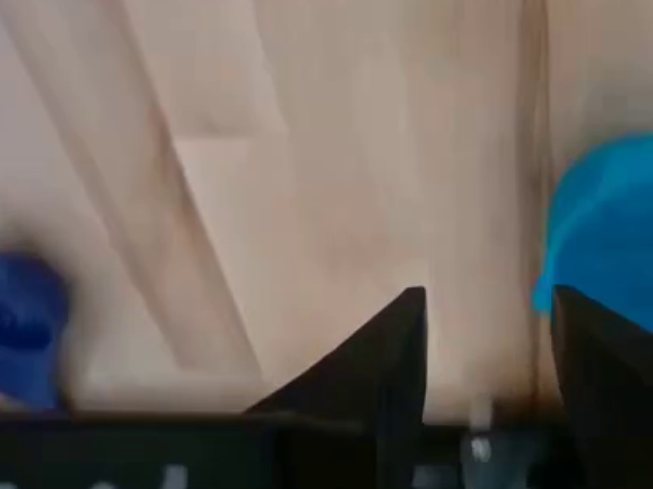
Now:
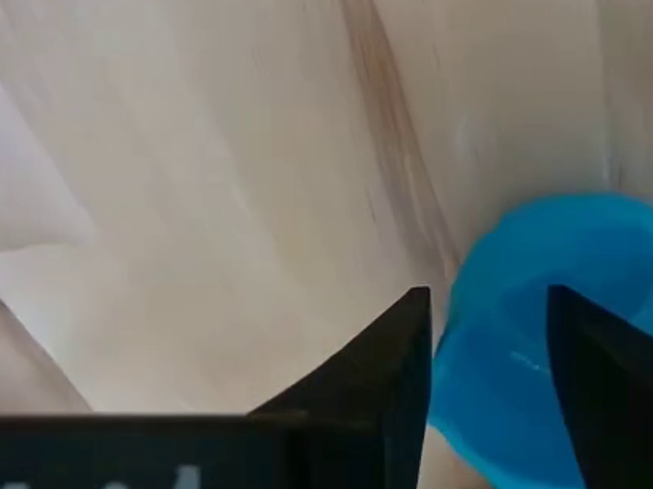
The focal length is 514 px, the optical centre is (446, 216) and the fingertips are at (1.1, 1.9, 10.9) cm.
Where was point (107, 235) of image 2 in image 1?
[291, 135]
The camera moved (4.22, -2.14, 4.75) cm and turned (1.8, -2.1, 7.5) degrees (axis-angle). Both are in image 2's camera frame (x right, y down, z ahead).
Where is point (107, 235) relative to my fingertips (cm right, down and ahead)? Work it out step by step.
In image 1: (291, 135)
Lens distortion: small
Corrected for the turn = (291, 135) rotated by (-1.8, 2.1, -7.5) degrees = (304, 172)
Parallax in x = 304 - 107 = 197 px
Pixels from centre = 304 - 446 = -142 px
Depth = (focal length × move right - pixels from centre × move ahead) / parallax = (514 × 4.22 - (-142) × 4.75) / 197 = (2169.08 - (-674.5)) / 197 = 2843.58 / 197 = 14.4 cm
Right of the camera = (x - centre x) × depth / focal length = (107 - 446) × 14.4 / 514 = -9.5 cm
Down from the camera = (y - centre y) × depth / focal length = (235 - 216) × 14.4 / 514 = 0.5 cm
From the fingertips = (right, down, depth) - fingertips = (-9.5, 0.5, 14.4) - (1.1, 1.9, 10.9) = (-10.6, -1.4, 3.5) cm
Between the fingers? no
